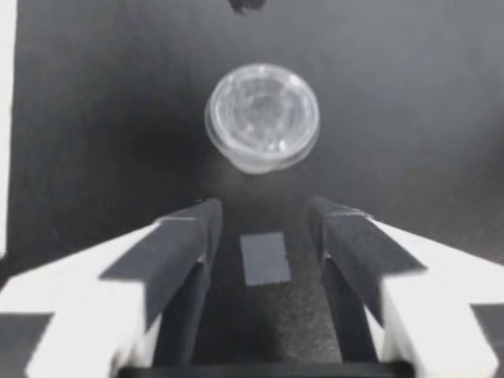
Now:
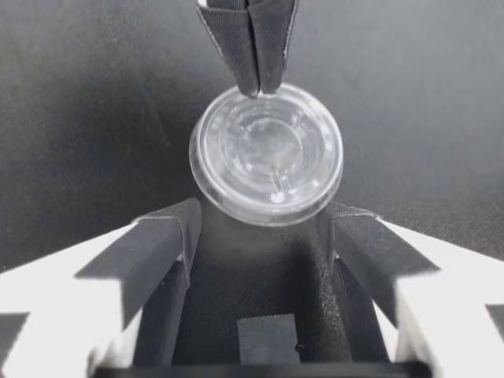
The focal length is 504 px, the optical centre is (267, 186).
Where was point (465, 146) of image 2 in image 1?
[417, 109]
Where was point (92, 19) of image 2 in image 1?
[122, 17]
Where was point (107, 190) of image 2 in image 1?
[140, 147]
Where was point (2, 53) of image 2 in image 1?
[56, 45]
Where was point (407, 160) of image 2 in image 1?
[370, 121]
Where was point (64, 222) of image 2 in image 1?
[109, 170]
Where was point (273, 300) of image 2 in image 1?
[266, 225]
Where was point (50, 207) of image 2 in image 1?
[98, 159]
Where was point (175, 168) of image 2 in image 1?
[190, 129]
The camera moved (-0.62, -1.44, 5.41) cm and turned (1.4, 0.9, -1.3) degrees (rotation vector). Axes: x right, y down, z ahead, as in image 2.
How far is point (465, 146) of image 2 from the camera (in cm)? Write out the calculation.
In image 1: (417, 109)
Lens distortion: small
Corrected for the turn = (417, 109) rotated by (-1.4, -0.9, 1.3) degrees = (409, 125)
Parallax in x = 409 - 465 = -56 px
Pixels from centre = 409 - 267 = 142 px
Depth = (focal length * move right - pixels from centre * move ahead) / parallax = (504 * (-0.62) - 142 * 5.41) / (-56) = (-312.48 - 768.22) / (-56) = -1080.7 / (-56) = 19.3 cm
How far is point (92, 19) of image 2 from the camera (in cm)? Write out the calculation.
In image 1: (122, 17)
Lens distortion: small
Corrected for the turn = (122, 17) rotated by (-1.4, -0.9, 1.3) degrees = (118, 27)
Parallax in x = 118 - 92 = 26 px
Pixels from centre = 118 - 267 = -149 px
Depth = (focal length * move right - pixels from centre * move ahead) / parallax = (504 * (-0.62) - (-149) * 5.41) / 26 = (-312.48 - (-806.09)) / 26 = 493.61 / 26 = 19.0 cm
